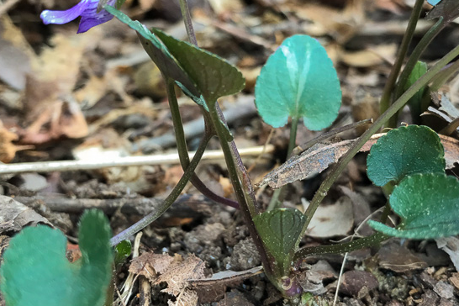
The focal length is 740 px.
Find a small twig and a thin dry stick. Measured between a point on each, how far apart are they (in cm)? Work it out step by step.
Small twig: pixel (123, 204), depth ≈ 14.6 cm
Thin dry stick: pixel (131, 275), depth ≈ 13.1 cm
Gap across the image ≈ 1.1 cm
Depth gap = 14.6 − 13.1 = 1.5 cm
Distance = √(gap across the image² + depth gap²) = √(1.1² + 1.5²) = 1.9 cm
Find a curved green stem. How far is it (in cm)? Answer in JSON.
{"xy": [243, 194], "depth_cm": 12.4}
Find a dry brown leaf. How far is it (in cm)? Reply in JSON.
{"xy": [339, 149], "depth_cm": 13.1}
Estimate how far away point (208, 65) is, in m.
0.106
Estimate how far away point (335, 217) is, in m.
0.145
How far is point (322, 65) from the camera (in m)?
0.142
